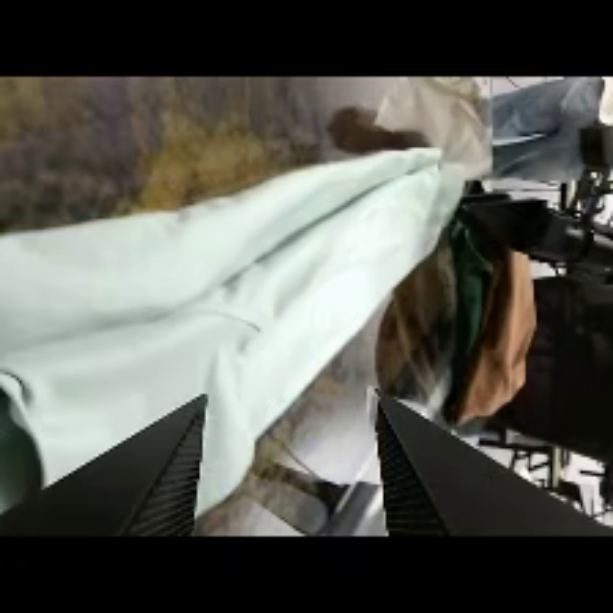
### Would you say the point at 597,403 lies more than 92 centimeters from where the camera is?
Yes.

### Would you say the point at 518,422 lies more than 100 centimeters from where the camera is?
Yes.

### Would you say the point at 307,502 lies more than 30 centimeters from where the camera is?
Yes.

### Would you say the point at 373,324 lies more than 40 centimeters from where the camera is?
Yes.

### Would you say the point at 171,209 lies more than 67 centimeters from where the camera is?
No.

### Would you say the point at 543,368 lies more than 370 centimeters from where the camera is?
No.

